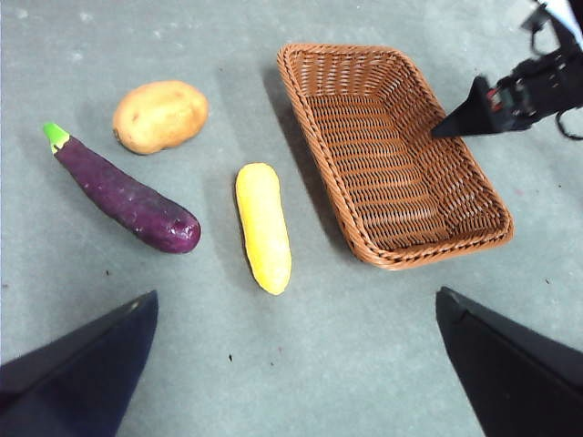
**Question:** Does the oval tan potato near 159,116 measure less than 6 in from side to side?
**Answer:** yes

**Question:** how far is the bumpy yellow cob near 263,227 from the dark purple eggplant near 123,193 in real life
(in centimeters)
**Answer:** ~12.2 cm

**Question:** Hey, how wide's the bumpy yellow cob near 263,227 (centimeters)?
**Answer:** ~4.1 cm

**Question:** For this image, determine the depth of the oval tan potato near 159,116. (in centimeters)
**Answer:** ~38.7 cm

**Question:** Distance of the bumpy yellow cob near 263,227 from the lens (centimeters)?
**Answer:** ~37.4 cm

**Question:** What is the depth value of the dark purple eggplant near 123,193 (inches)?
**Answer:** ~13.8 in

